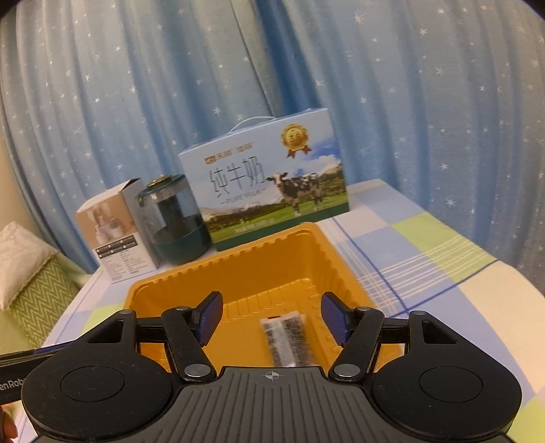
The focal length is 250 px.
(1) What's the depth to the spot at (x=394, y=89) (cm)? Answer in a sentence.
Solution: The distance between the camera and the spot at (x=394, y=89) comes out to 50.1 cm.
(2) Could you estimate how far the spot at (x=120, y=108) is from the camera (cm)? Answer in a sentence.
Solution: The spot at (x=120, y=108) sits 65.3 cm from the camera.
(3) Could you work out the distance between the spot at (x=152, y=239) and the spot at (x=120, y=108) (cm)? Answer in a sentence.
Solution: From the spot at (x=152, y=239) to the spot at (x=120, y=108) it is 53.3 cm.
